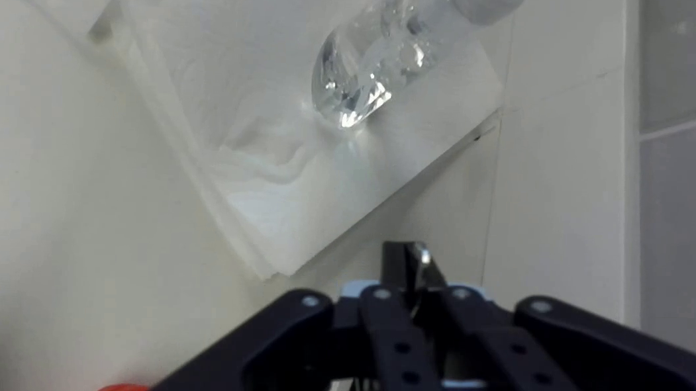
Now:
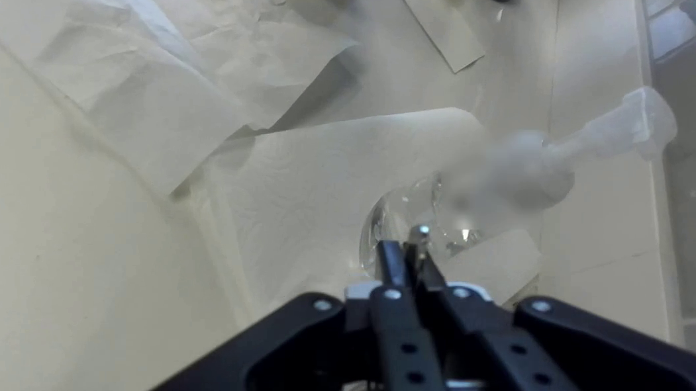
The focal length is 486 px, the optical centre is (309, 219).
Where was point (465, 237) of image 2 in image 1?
[419, 63]
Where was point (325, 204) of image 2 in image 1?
[269, 39]
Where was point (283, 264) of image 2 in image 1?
[228, 108]
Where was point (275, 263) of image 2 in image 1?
[219, 107]
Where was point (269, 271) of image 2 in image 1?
[213, 115]
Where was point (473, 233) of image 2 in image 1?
[427, 58]
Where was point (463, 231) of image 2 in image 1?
[417, 56]
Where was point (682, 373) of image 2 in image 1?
on the gripper
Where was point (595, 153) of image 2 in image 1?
out of view
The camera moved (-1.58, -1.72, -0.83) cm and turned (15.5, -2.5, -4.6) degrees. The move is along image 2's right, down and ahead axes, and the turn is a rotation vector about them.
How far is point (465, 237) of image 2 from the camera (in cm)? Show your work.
Match in image 1: (419, 63)
Lens distortion: small
Corrected for the turn = (419, 63) rotated by (-15.5, 2.5, 4.6) degrees = (443, 208)
Disparity in y = 208 − 237 = -29 px
Pixels from centre = 208 − 219 = -11 px
Depth = (focal length × move down − pixels from centre × move ahead) ÷ disparity = (486 × (-1.72) − (-11) × (-0.83)) ÷ (-29) = (-835.92 − 9.13) ÷ (-29) = -845.05 ÷ (-29) = 29.1 cm
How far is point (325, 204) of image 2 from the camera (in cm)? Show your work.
Match in image 1: (269, 39)
Lens distortion: small
Corrected for the turn = (269, 39) rotated by (-15.5, 2.5, 4.6) degrees = (301, 177)
Disparity in y = 177 − 204 = -27 px
Pixels from centre = 177 − 219 = -42 px
Depth = (focal length × move down − pixels from centre × move ahead) ÷ disparity = (486 × (-1.72) − (-42) × (-0.83)) ÷ (-27) = (-835.92 − 34.86) ÷ (-27) = -870.78 ÷ (-27) = 32.3 cm
